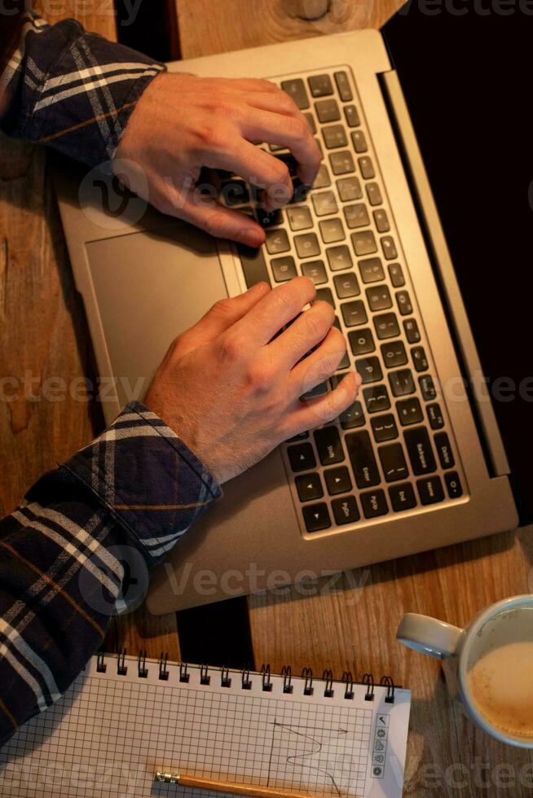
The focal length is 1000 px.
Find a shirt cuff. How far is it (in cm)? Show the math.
Position in the image: (146, 480)
Opposite edges: (107, 429), (185, 530)
Size in the image = √((185 − 107)² + (530 − 429)²) = 128 px
Real size ≈ 7.4 cm
Distance from the camera = focal length × real size ÷ size in the image = 1000 × 7.4 ÷ 128 = 57.8 cm
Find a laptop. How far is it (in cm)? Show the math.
Position in the image: (383, 319)
Opposite edges: (257, 50), (354, 563)
Size in the image = √((354 − 257)² + (563 − 50)²) = 522 px
Real size ≈ 32.6 cm
Distance from the camera = focal length × real size ÷ size in the image = 1000 × 32.6 ÷ 522 = 62.5 cm
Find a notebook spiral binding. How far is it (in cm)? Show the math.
Position in the image: (248, 680)
Opposite edges: (96, 663), (394, 690)
Size in the image = √((394 − 96)² + (690 − 663)²) = 299 px
Real size ≈ 18.4 cm
Distance from the camera = focal length × real size ÷ size in the image = 1000 × 18.4 ÷ 299 = 61.5 cm
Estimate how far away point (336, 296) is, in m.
0.62
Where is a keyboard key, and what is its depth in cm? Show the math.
Position in the image: (363, 459)
Opposite edges: (354, 432), (370, 487)
Size in the image = √((370 − 354)² + (487 − 432)²) = 57 px
Real size ≈ 3.4 cm
Distance from the camera = focal length × real size ÷ size in the image = 1000 × 3.4 ÷ 57 = 59.6 cm
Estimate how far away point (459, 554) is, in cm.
64.0
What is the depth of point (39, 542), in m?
0.58
